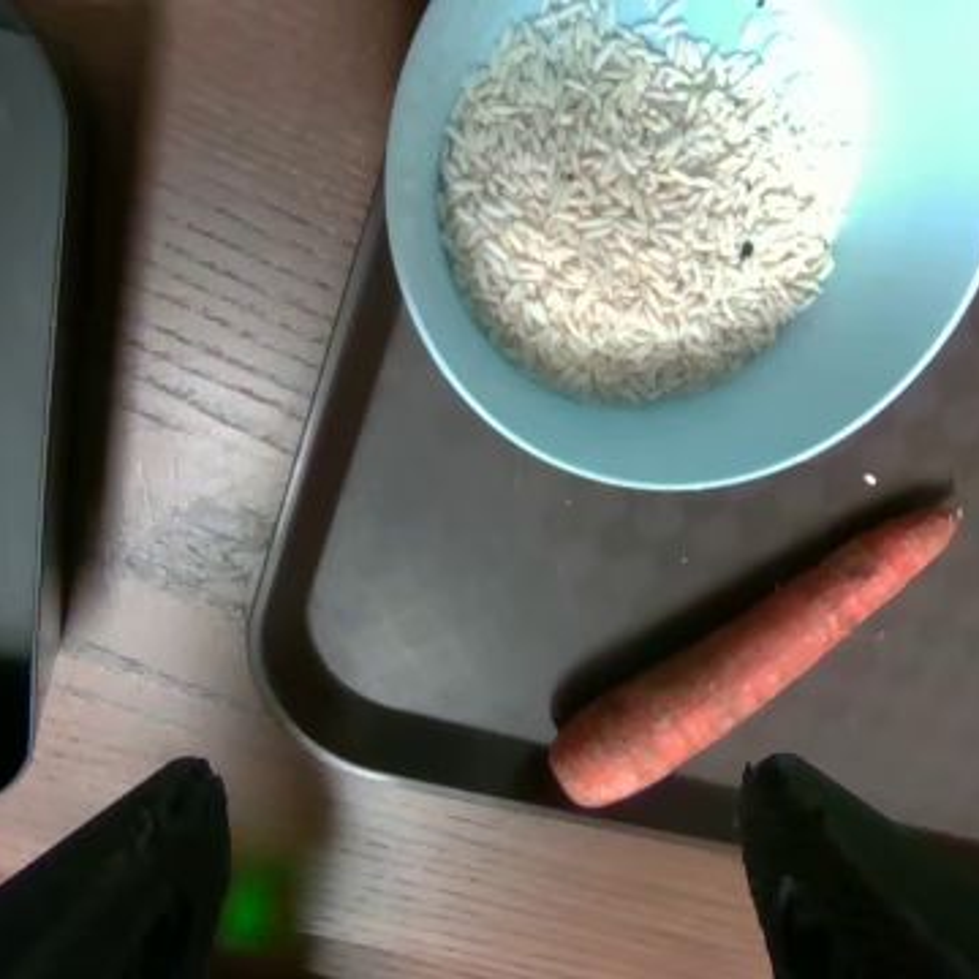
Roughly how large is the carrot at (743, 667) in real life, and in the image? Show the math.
Real size ≈ 12.5 cm
Edge pixels: (560, 783), (947, 540)
Size in pixels = √((947 - 560)² + (783 - 540)²) = 457 px
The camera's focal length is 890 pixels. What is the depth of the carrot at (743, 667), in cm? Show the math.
Distance = focal length × real size / size in pixels = 890 × 12.5 / 457 = 24.3 cm
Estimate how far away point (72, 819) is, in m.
0.272
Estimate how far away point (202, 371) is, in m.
0.220
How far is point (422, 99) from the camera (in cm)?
16.5
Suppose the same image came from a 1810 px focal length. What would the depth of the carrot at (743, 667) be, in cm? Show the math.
Distance = focal length × real size / size in pixels = 1810 × 12.5 / 457 = 49.5 cm
